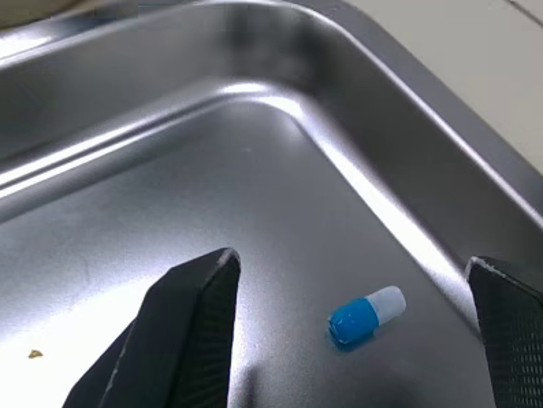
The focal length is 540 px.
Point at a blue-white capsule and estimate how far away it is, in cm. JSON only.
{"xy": [367, 315], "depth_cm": 12.7}
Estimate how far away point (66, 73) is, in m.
0.144
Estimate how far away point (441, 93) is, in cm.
14.4
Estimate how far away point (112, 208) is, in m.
0.142
